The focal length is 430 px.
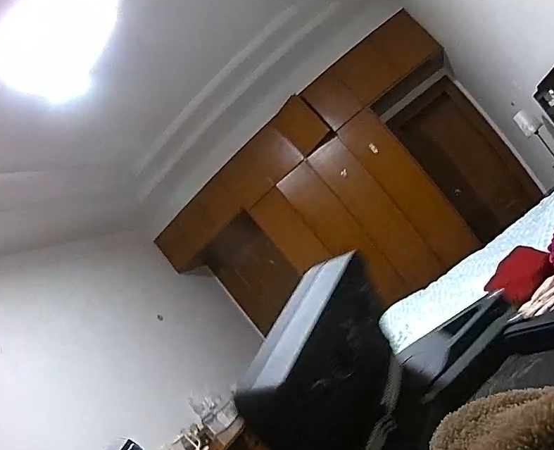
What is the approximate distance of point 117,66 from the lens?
265.6cm

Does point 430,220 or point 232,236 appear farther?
point 232,236

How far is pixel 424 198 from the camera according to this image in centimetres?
356.7

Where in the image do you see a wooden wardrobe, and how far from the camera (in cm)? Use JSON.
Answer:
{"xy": [333, 193], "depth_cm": 380.3}

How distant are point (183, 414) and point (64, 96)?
8.286 ft

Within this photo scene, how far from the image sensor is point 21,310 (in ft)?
9.089

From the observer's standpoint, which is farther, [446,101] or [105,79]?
[446,101]

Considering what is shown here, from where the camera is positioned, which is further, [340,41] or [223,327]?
[223,327]

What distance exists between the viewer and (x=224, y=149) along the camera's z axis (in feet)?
13.436

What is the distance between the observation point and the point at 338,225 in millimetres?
3799

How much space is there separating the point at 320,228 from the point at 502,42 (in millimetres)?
2217

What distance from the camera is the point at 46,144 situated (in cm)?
276.7

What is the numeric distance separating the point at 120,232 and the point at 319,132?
2180 mm

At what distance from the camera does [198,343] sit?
3887 millimetres

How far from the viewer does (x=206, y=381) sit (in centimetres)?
360.2

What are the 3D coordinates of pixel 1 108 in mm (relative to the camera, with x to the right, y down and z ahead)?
(-1666, -809, 2226)

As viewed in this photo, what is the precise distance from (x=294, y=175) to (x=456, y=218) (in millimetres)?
1462

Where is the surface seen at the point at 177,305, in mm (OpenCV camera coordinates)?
(-972, 752, 4087)
